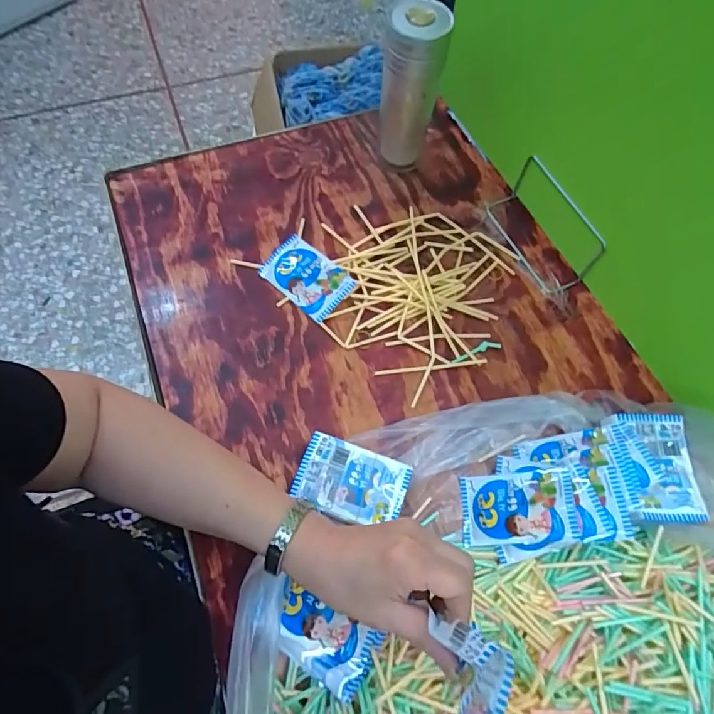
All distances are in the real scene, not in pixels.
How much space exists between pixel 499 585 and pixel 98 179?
1.53 metres

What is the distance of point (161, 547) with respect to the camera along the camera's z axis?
1.495 ft

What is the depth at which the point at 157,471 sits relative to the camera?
0.34 m

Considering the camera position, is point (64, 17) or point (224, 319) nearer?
point (224, 319)

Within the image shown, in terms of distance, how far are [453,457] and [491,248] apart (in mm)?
275

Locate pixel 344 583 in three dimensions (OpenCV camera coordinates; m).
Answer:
(-0.008, 0.146, 0.306)

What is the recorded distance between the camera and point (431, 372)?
1.752ft

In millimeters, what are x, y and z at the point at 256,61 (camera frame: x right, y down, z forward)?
(-326, -963, 1553)

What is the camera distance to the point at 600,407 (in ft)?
1.72

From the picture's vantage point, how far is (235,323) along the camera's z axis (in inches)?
21.85

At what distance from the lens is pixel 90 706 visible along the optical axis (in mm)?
211

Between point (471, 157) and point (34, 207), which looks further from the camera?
point (34, 207)

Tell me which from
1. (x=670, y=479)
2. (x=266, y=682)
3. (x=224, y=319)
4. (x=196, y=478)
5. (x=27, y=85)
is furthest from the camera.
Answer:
(x=27, y=85)

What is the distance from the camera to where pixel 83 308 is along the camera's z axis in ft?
4.13

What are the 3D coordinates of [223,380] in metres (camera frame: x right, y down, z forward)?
(-0.148, 0.026, 0.527)

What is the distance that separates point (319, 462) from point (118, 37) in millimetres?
1918

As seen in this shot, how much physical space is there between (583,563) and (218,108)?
5.402ft

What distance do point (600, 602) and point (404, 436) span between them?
0.730 feet

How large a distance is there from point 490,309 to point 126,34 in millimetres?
1841

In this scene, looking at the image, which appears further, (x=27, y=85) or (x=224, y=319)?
(x=27, y=85)

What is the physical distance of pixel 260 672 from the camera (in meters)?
0.39

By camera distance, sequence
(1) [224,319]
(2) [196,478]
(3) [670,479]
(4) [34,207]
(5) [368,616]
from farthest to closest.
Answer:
(4) [34,207]
(1) [224,319]
(3) [670,479]
(2) [196,478]
(5) [368,616]

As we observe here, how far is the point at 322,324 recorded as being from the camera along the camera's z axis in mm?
555
